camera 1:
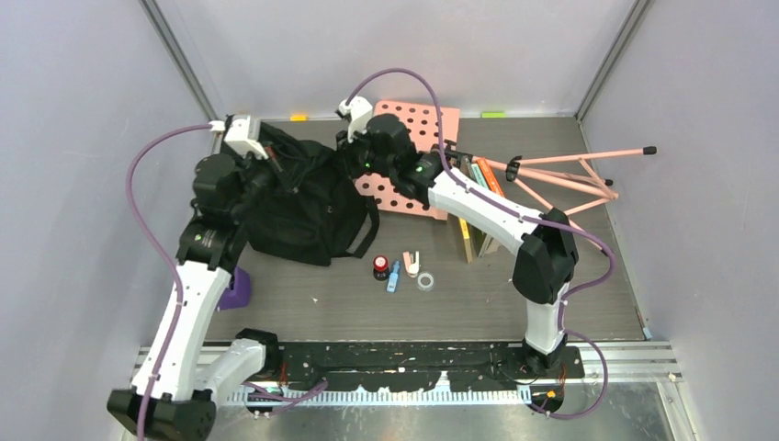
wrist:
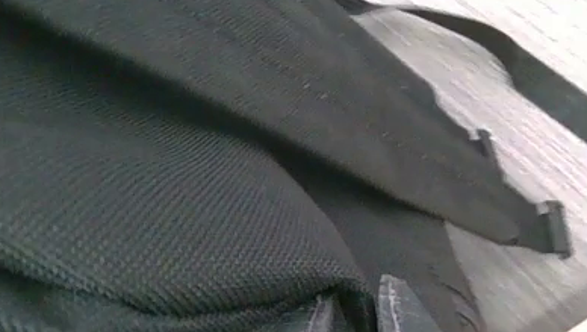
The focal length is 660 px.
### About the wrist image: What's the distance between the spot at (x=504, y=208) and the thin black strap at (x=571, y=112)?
11.2 cm

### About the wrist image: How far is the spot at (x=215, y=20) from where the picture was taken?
16.2 cm

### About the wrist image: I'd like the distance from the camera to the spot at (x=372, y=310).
13.5 cm

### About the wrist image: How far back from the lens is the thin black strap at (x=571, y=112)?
42.0 cm

